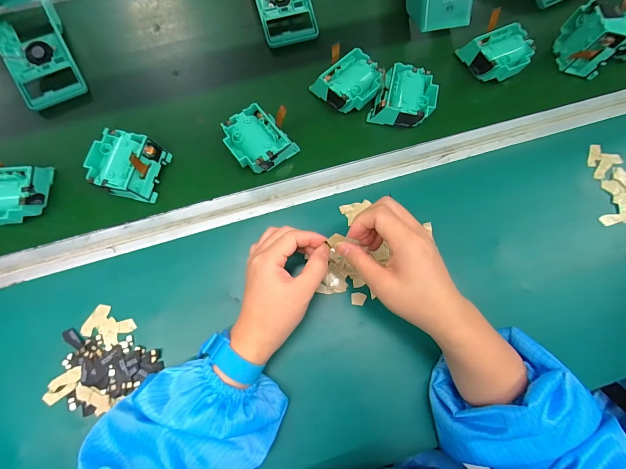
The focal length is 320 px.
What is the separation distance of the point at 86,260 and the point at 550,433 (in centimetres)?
50.4

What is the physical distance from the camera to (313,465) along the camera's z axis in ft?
1.126

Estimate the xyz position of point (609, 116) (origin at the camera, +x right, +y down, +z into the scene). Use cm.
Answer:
(39.8, -15.9, 43.9)

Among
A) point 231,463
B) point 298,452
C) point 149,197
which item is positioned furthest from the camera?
point 149,197

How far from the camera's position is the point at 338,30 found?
1.600 feet

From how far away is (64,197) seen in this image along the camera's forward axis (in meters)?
0.406

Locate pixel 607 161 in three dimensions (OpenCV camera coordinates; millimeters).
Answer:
(387, -97, 430)

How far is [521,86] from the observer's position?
474 mm

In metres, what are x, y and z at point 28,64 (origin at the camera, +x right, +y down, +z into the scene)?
(-0.407, -0.244, 0.435)

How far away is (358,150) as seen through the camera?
1.510 feet

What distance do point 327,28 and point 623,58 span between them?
429 millimetres

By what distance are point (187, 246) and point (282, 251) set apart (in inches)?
5.67

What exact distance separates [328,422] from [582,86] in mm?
569

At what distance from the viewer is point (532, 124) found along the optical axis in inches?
17.51

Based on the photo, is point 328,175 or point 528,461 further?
point 328,175

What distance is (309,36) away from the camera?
1.548 ft

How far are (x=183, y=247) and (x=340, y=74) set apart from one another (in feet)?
0.999

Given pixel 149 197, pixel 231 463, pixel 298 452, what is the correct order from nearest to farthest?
pixel 231 463 → pixel 298 452 → pixel 149 197

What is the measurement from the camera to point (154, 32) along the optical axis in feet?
1.562

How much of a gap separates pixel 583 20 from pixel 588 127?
0.147m

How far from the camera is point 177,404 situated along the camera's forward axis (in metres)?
0.275

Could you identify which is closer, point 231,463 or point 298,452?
point 231,463

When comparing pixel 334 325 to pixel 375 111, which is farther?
pixel 375 111
